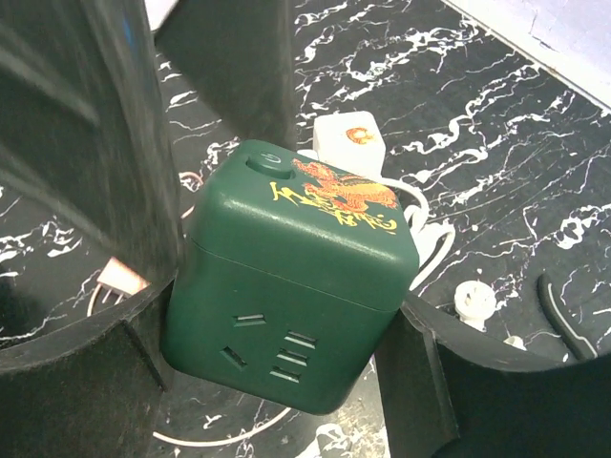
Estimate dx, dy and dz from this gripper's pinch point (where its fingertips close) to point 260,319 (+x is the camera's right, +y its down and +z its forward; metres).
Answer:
(-0.001, 0.003, -0.046)

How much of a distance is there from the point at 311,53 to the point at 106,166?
54.2 centimetres

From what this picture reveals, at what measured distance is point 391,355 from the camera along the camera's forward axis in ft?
0.36

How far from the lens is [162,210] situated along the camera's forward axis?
83 mm

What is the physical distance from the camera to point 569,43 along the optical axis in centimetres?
54.3

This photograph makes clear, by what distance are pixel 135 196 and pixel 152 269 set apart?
19mm

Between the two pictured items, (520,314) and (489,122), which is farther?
(489,122)

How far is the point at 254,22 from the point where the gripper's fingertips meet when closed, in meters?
0.10

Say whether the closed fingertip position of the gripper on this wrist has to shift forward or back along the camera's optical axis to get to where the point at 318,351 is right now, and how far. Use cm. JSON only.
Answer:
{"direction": "back", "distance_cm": 4.4}

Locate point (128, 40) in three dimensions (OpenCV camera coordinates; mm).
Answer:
(-29, -31, 68)

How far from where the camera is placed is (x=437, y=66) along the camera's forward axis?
55.3 cm

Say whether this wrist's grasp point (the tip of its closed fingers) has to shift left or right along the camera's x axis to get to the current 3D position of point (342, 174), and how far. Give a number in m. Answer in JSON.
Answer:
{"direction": "right", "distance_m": 0.022}

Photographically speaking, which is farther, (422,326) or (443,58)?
(443,58)

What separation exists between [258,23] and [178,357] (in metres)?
0.12

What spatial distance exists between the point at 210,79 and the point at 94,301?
11.91 inches

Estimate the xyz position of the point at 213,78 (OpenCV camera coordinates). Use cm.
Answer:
(-3.8, -6.2, 16.9)

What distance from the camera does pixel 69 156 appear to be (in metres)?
0.08

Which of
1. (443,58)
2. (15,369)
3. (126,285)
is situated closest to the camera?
(15,369)

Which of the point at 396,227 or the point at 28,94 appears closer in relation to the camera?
the point at 28,94

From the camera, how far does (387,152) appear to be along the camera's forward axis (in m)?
0.48

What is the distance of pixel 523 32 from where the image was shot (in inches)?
22.76

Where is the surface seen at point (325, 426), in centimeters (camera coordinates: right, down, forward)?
(1.6, 16.2, 33.6)

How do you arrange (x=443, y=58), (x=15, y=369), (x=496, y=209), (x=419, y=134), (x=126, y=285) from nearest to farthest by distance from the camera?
(x=15, y=369) → (x=126, y=285) → (x=496, y=209) → (x=419, y=134) → (x=443, y=58)

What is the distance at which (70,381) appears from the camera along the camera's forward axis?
0.225ft

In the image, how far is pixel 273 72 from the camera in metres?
0.16

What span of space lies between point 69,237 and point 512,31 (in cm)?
62.9

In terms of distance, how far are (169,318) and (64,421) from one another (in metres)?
0.04
